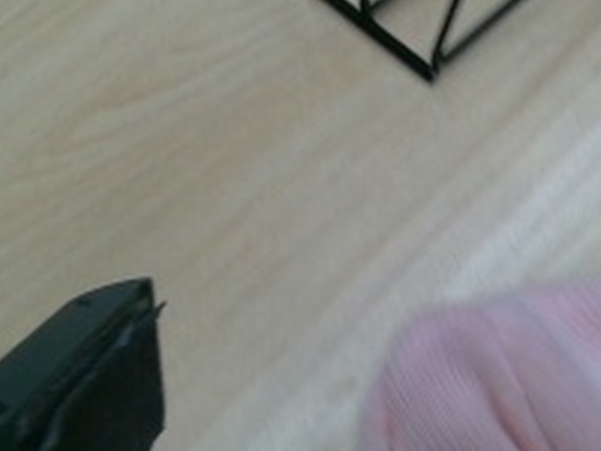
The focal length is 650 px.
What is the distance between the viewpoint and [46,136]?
0.223 meters

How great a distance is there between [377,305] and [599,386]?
6.3 cm

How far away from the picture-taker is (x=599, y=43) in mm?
207

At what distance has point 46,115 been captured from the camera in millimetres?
227

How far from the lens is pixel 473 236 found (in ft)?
0.611

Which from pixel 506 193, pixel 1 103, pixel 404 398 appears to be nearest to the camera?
pixel 404 398

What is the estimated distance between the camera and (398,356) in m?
0.175

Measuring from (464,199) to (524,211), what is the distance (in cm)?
1.8

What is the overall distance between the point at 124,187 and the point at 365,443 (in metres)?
0.108

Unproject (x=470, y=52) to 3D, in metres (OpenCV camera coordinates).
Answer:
(0.056, -0.056, 0.213)

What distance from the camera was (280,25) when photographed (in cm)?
22.9

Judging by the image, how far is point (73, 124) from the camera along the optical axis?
0.733ft

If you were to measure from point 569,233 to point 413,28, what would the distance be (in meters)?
0.087

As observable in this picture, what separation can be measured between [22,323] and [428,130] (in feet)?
0.441

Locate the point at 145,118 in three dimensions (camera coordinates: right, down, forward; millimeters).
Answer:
(-50, -34, 220)

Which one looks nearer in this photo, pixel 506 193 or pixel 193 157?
pixel 506 193

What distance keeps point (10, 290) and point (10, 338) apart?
1.5 centimetres

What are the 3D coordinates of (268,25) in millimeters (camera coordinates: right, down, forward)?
(-10, -68, 229)

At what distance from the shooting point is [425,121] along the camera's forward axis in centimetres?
20.5

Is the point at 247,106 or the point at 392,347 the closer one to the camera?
the point at 392,347

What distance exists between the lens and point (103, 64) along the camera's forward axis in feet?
0.762

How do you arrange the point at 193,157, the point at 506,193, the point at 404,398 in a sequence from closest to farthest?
the point at 404,398
the point at 506,193
the point at 193,157

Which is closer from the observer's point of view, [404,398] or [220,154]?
[404,398]
